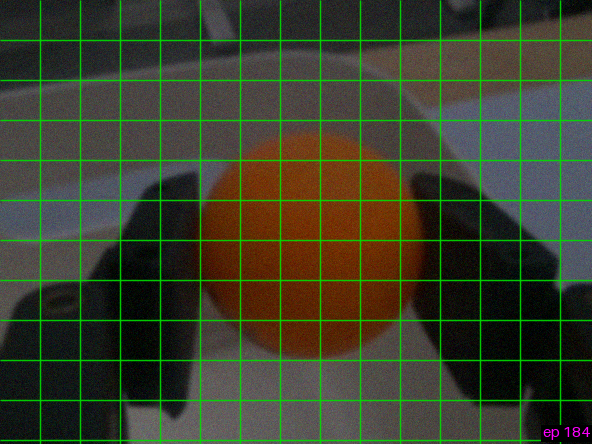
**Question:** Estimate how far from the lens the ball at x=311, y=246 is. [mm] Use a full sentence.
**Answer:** From the lens, the ball at x=311, y=246 is about 95 mm away.

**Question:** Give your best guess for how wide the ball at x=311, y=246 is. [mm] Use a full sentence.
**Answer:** Measured across, the ball at x=311, y=246 comes to 45 mm.

